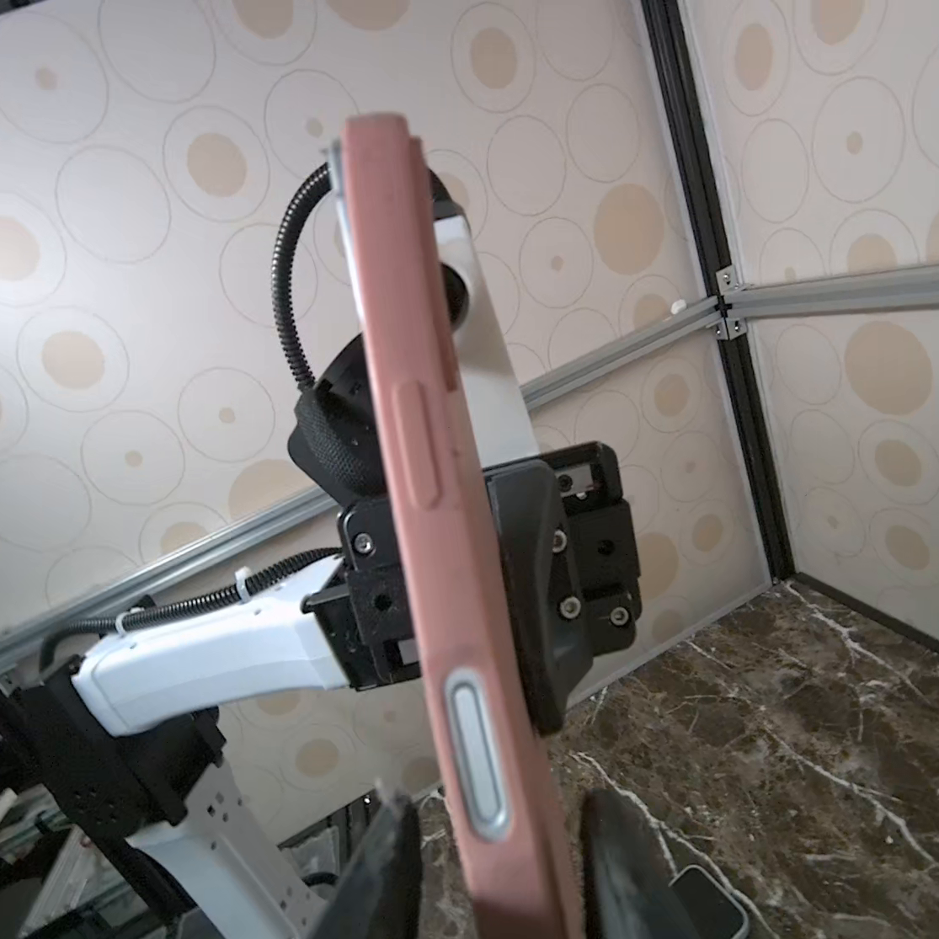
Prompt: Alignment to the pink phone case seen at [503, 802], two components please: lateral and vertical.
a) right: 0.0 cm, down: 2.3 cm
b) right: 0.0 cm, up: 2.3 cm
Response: b)

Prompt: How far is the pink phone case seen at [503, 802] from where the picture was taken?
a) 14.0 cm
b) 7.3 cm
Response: b)

